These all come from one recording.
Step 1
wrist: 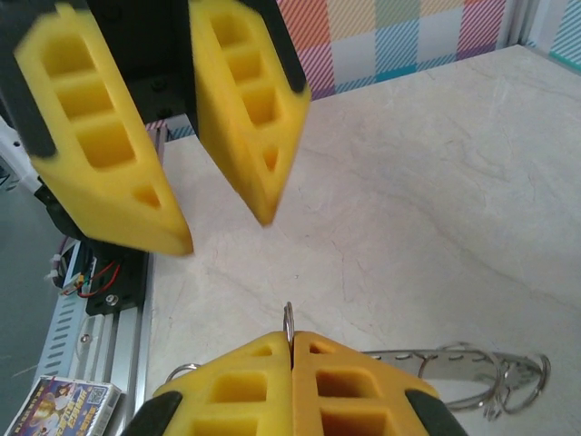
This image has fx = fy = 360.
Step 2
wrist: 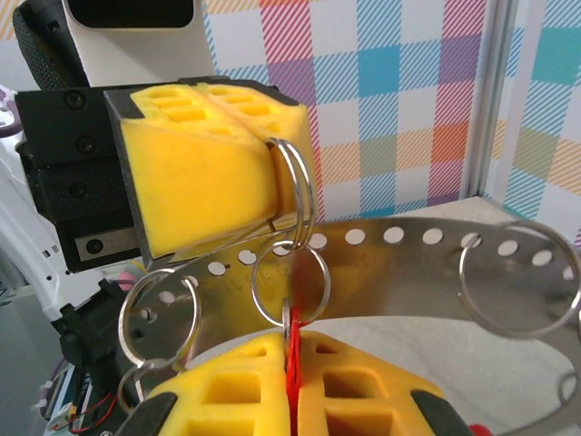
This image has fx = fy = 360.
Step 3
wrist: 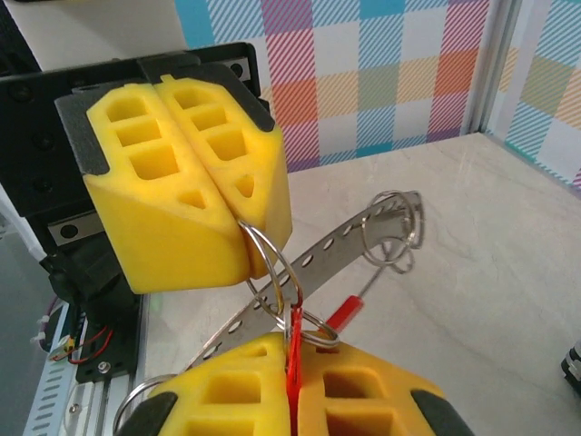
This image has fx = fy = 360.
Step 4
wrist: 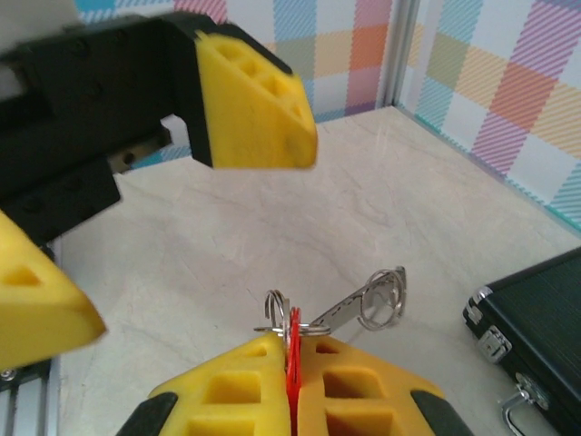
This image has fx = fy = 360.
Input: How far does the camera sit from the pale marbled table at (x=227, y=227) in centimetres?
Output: 55.2
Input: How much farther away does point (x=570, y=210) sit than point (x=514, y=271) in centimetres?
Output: 8.0
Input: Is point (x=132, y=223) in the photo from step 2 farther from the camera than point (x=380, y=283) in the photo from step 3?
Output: no
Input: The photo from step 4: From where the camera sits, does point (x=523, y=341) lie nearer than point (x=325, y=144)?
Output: yes
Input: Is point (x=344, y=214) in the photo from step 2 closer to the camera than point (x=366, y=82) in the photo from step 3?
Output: no
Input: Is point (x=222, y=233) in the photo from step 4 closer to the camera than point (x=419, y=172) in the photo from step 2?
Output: yes
